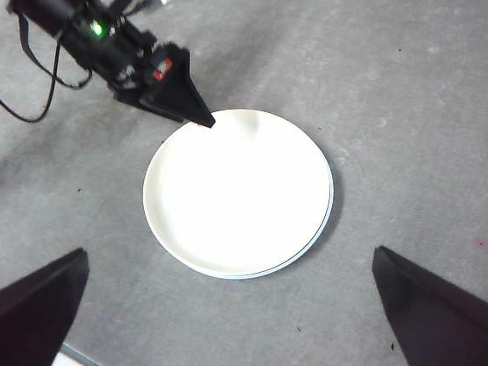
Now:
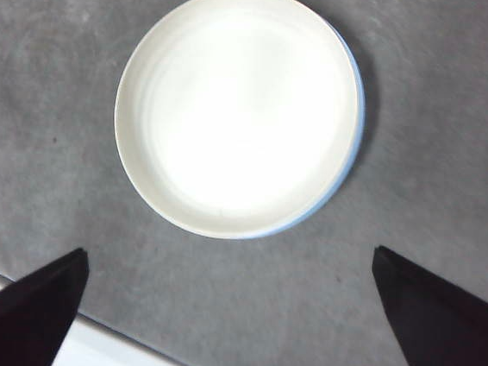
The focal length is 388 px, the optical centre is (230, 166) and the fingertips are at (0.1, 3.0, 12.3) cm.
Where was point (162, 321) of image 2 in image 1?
[136, 352]
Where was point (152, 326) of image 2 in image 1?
[125, 355]
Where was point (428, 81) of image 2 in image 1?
[377, 194]
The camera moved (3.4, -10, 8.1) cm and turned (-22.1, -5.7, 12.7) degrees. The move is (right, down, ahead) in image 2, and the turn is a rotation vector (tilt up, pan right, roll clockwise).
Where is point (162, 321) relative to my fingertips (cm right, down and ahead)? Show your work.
Match in image 1: (136, 352)
Lens distortion: small
Corrected for the turn = (136, 352) rotated by (22.1, 5.7, -12.7) degrees = (206, 199)
Shift in y = 199 - 321 = -122 px
Pixels from centre = 199 - 166 = 33 px
Depth = (focal length * move down - pixels from centre * move ahead) / shift = (388 * (-10) - 33 * 8.1) / (-122) = (-3880 - 267.3) / (-122) = -4147.3 / (-122) = 34.0 cm
Right of the camera = (x - centre x) * depth / focal length = (162 - 230) * 34.0 / 388 = -6.0 cm
Down from the camera = (y - centre y) * depth / focal length = (321 - 166) * 34.0 / 388 = 13.6 cm
Offset = (right, down, depth) - fingertips = (-6.0, 13.6, 34.0) - (0.1, 3.0, 12.3) = (-6.1, 10.6, 21.7) cm
Between the fingers? no
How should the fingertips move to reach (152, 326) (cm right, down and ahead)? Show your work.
Match in image 1: (125, 355)
Lens distortion: small
Corrected for the turn = (125, 355) rotated by (22.1, 5.7, -12.7) degrees = (197, 203)
Shift in y = 203 - 326 = -123 px
Pixels from centre = 203 - 166 = 37 px
Depth = (focal length * move down - pixels from centre * move ahead) / shift = (388 * (-10) - 37 * 8.1) / (-123) = (-3880 - 299.7) / (-123) = -4179.7 / (-123) = 34.0 cm
Right of the camera = (x - centre x) * depth / focal length = (152 - 230) * 34.0 / 388 = -6.8 cm
Down from the camera = (y - centre y) * depth / focal length = (326 - 166) * 34.0 / 388 = 14.0 cm
Offset = (right, down, depth) - fingertips = (-6.8, 14.0, 34.0) - (0.1, 3.0, 12.3) = (-6.9, 11.0, 21.7) cm
Between the fingers? no
